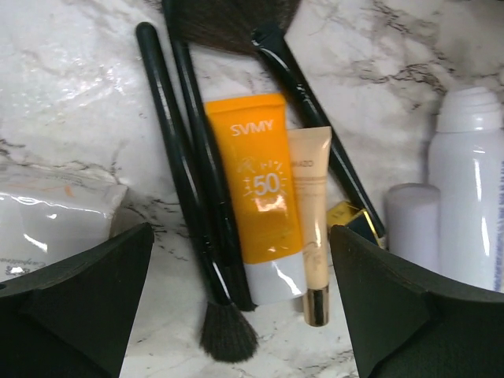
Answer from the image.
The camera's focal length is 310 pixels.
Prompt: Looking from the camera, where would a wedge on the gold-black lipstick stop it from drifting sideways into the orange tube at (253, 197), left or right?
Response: left

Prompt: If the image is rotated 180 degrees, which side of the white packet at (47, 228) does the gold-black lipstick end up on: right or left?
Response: left

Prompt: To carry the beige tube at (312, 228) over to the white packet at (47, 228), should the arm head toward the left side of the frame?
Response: yes

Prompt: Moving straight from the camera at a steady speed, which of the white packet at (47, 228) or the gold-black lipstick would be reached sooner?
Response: the white packet

